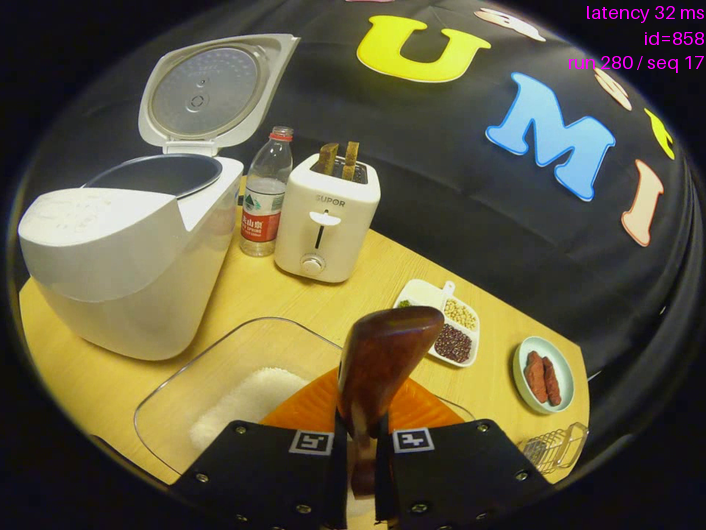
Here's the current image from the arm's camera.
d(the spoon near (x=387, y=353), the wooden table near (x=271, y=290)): 26.0 cm
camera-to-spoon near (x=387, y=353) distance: 6.9 cm
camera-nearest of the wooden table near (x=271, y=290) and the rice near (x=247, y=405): the rice
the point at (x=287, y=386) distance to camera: 19.7 cm
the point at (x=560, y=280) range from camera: 47.4 cm
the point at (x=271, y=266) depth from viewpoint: 33.5 cm
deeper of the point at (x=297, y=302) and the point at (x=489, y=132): the point at (x=489, y=132)
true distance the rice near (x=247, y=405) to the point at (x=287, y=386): 4.7 cm
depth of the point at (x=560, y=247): 44.4 cm
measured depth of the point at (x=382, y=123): 46.8 cm
